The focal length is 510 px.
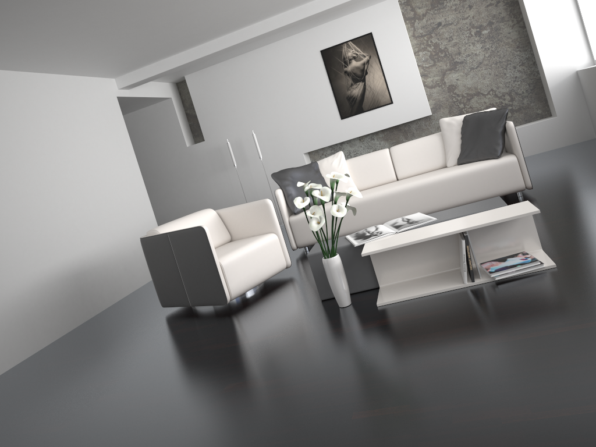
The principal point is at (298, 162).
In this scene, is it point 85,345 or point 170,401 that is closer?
point 170,401

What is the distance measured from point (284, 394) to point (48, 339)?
3.11 m

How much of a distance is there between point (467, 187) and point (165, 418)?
3.15 metres

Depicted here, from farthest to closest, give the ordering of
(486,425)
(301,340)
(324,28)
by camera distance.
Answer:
(324,28) > (301,340) > (486,425)

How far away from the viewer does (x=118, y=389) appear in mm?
2866

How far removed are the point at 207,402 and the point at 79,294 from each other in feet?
10.0

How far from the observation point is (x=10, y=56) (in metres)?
4.51

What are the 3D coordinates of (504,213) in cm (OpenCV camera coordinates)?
(113, 28, 280)

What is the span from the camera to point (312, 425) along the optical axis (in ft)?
6.23

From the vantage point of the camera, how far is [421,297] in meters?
2.84

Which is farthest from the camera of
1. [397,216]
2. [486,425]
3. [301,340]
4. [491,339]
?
[397,216]

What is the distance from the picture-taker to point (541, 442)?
145 centimetres

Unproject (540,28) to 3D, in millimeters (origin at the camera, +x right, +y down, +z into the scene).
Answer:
(3022, -1663, 6372)

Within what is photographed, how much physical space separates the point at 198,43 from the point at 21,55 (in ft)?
6.56

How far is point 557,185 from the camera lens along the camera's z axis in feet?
14.7

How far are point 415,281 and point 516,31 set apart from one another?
4.87 metres

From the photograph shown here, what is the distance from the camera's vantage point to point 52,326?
4.52m

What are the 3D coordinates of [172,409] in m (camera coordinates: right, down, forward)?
(-0.59, 1.16, 2.40)

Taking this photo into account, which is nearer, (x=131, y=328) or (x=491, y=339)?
(x=491, y=339)

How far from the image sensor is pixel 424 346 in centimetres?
225

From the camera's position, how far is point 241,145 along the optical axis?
7563 mm

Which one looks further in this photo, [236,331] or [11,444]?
[236,331]

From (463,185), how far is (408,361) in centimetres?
261
